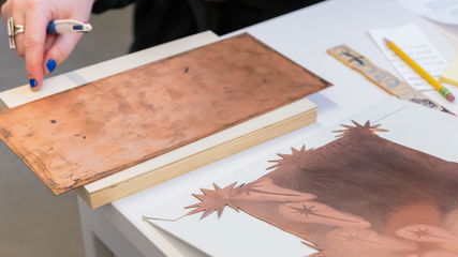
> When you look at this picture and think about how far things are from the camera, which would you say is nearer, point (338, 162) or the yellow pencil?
point (338, 162)
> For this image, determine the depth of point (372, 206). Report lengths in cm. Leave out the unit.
102.6
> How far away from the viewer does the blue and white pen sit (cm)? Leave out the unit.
120.4
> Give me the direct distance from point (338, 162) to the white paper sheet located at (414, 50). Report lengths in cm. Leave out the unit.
32.0
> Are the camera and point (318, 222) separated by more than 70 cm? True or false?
True.
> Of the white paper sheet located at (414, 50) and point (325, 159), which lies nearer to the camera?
point (325, 159)
